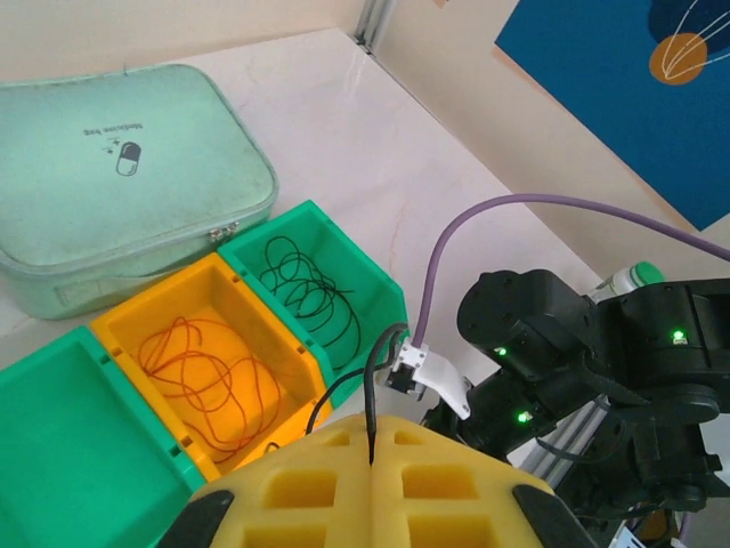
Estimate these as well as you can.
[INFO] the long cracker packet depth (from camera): can't see any long cracker packet
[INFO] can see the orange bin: true
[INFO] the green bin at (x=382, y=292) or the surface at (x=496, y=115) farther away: the surface at (x=496, y=115)
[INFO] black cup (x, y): no black cup visible
